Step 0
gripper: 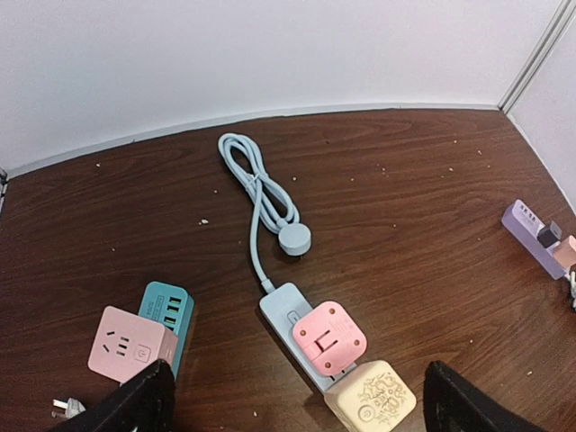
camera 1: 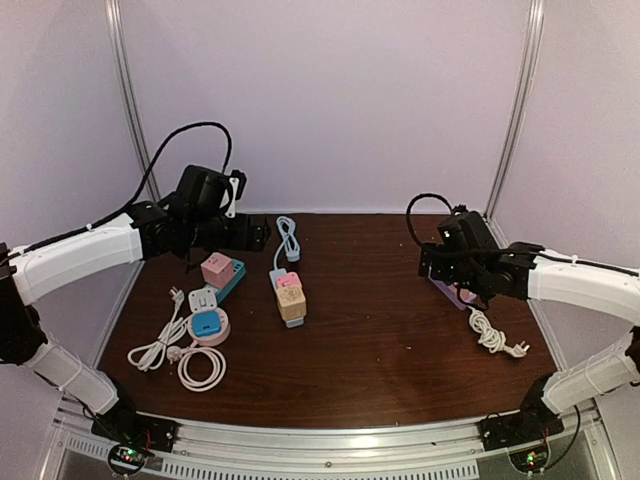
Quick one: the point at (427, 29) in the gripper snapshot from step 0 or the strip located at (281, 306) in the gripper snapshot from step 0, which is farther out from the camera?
point at (427, 29) in the gripper snapshot from step 0
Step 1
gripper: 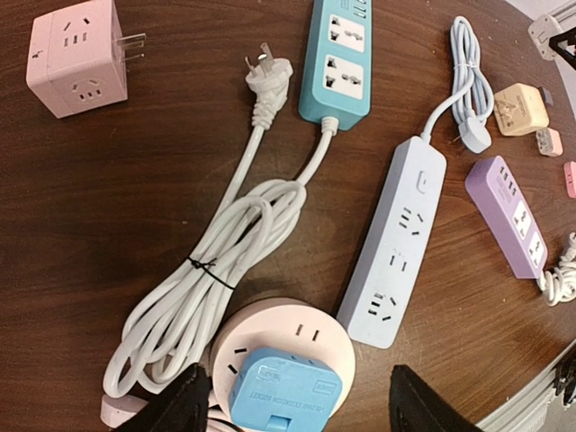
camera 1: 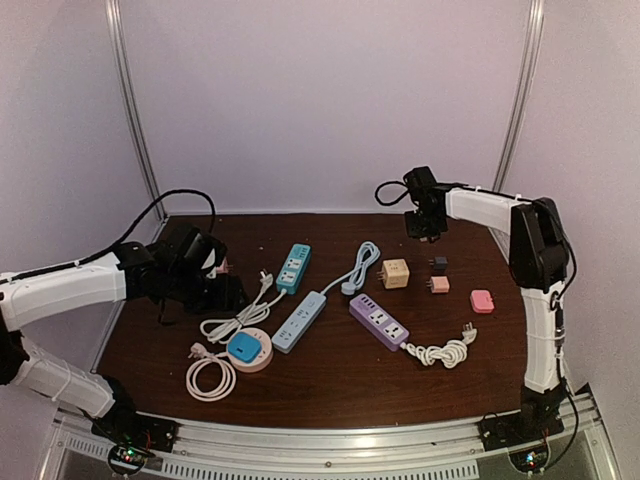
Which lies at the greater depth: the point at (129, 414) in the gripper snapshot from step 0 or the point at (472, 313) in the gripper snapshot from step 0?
point at (472, 313) in the gripper snapshot from step 0
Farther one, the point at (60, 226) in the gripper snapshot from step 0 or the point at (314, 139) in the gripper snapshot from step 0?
point at (314, 139) in the gripper snapshot from step 0
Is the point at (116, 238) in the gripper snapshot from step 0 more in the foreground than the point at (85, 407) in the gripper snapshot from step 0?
no
